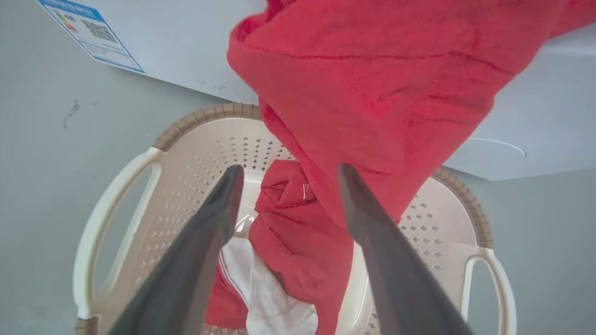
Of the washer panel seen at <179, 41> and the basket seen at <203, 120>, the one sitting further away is the washer panel.
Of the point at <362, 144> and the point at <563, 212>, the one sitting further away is the point at <563, 212>.
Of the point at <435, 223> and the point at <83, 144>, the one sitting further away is the point at <83, 144>.
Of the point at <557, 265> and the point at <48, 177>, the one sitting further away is the point at <557, 265>.
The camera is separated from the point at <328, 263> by 28.5 centimeters.
